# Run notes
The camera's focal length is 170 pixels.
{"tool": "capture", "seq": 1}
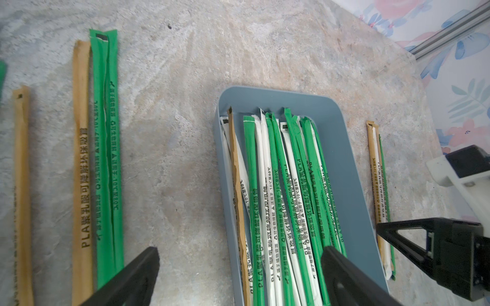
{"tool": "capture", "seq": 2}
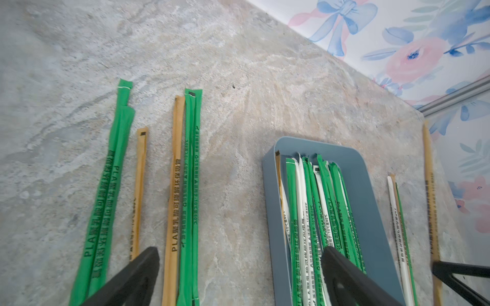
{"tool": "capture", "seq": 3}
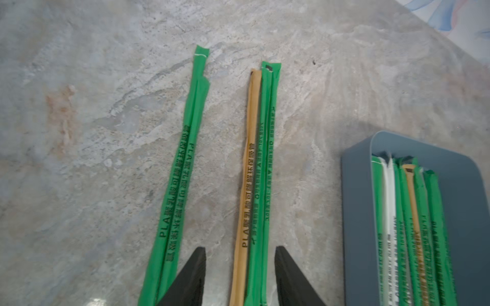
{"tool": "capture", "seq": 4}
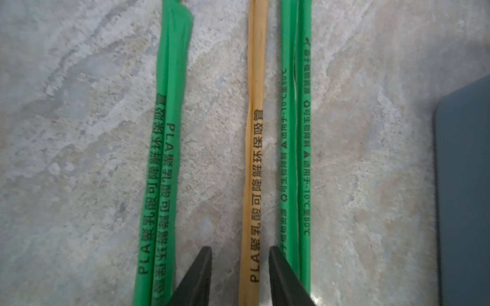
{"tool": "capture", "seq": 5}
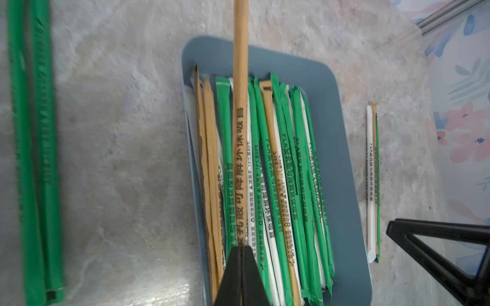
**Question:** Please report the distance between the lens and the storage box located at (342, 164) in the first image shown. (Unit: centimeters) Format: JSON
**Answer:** {"estimate_cm": 23}

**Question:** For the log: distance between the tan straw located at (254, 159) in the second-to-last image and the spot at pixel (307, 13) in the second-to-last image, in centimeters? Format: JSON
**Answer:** {"estimate_cm": 9}

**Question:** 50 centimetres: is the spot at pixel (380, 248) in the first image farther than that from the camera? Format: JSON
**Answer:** {"estimate": false}

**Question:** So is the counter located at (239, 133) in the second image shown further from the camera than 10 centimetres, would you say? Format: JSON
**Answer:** {"estimate": true}

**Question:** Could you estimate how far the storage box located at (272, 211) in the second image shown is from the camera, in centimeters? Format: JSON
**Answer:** {"estimate_cm": 21}

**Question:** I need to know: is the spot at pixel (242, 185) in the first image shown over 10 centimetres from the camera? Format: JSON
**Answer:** {"estimate": true}

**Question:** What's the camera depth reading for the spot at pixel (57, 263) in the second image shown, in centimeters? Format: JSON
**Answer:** {"estimate_cm": 14}

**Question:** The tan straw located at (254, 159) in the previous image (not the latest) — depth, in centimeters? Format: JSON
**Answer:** {"estimate_cm": 10}

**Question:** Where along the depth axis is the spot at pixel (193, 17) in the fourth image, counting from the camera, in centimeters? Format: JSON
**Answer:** {"estimate_cm": 11}

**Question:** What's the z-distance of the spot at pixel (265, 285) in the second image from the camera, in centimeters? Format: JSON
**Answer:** {"estimate_cm": 20}

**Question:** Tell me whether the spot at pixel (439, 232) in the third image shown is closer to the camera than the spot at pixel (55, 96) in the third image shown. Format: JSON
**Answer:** {"estimate": false}

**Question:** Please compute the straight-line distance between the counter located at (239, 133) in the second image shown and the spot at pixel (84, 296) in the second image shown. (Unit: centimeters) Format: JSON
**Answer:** {"estimate_cm": 21}

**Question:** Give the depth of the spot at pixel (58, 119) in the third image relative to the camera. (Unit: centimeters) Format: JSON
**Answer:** {"estimate_cm": 13}

